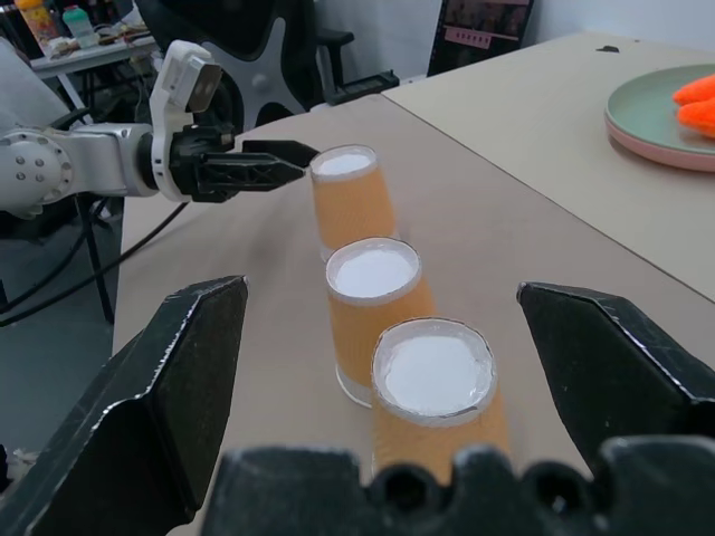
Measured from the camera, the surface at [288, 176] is 0.335 m away.
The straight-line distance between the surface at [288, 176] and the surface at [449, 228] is 0.149 m.
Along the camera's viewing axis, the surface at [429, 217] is 0.408 m out.
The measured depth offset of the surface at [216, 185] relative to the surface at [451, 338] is 0.166 m.
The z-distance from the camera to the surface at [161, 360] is 0.062 m.
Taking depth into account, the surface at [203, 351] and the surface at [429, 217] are 0.354 m apart.
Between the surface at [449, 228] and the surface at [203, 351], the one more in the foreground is the surface at [203, 351].
